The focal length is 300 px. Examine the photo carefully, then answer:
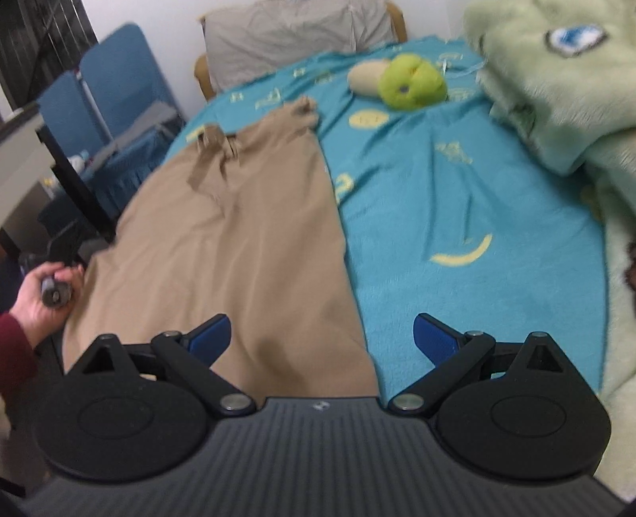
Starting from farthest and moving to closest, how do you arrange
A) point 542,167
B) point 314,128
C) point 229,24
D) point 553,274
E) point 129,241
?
point 229,24, point 314,128, point 129,241, point 542,167, point 553,274

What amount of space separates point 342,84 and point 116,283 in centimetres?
53.0

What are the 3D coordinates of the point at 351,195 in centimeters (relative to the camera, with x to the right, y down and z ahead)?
(2.9, -5.4, 28.9)

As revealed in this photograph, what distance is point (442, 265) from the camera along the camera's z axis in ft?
0.682

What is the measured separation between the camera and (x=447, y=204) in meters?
0.257

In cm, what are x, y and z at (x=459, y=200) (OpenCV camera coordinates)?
(13.0, -4.8, 25.7)

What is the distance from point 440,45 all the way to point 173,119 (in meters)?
0.922

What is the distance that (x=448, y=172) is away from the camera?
0.961 feet

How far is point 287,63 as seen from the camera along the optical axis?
78.0cm

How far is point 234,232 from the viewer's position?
265 mm

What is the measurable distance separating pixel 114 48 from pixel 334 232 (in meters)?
1.294

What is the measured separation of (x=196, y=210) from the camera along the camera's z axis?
0.319 m

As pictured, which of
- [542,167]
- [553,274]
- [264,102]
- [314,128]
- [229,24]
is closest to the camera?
[553,274]

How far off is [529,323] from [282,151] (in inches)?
12.32

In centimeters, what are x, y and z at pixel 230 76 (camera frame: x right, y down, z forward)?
(-29.9, -56.1, 79.9)

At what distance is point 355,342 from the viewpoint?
0.580 feet

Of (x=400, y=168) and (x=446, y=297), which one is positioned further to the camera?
(x=400, y=168)

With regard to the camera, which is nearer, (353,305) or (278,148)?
(353,305)

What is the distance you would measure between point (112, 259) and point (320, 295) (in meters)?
0.303

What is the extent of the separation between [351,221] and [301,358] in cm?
13.6

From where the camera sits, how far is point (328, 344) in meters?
0.177

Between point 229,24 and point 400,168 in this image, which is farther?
point 229,24

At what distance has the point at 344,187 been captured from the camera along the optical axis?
0.293 m
